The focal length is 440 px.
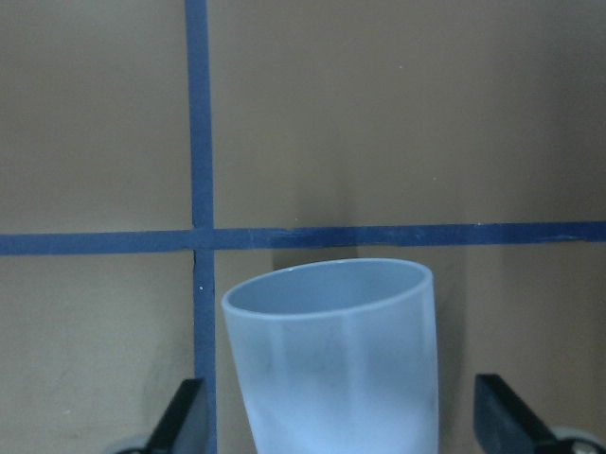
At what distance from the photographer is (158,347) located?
0.207 metres

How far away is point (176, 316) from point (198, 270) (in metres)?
0.024

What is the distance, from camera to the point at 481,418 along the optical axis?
14.0 cm

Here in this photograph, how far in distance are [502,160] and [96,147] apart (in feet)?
0.624

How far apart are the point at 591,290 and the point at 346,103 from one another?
0.479ft

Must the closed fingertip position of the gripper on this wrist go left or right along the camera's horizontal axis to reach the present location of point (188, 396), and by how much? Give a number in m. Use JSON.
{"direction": "left", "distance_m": 0.047}

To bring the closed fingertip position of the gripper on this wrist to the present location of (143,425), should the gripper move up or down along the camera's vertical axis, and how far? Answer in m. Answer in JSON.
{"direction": "down", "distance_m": 0.035}

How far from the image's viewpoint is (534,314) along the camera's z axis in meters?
0.207

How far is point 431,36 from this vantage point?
205mm

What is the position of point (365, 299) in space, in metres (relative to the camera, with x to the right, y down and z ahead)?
(0.028, 0.032, 0.201)

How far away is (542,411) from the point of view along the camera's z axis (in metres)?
0.208

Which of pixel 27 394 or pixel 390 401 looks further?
pixel 27 394

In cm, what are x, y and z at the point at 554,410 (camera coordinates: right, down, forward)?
(11.9, 8.7, 20.8)

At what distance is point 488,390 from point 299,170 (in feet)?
0.393

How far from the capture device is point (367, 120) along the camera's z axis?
0.205 meters

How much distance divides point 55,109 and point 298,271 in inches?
5.38

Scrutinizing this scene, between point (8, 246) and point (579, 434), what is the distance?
285 mm

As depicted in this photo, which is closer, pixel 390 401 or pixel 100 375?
pixel 390 401

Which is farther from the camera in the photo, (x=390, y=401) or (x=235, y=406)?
(x=235, y=406)

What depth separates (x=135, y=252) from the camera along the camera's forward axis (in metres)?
0.206

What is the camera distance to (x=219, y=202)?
0.206 meters

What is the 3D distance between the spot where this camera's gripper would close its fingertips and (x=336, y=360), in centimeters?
1.1

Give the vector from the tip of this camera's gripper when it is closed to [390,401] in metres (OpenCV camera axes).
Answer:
(0.020, 0.006, 0.002)

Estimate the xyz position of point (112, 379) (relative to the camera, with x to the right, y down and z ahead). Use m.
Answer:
(-0.091, 0.071, 0.207)

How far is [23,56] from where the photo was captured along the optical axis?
20.4 cm
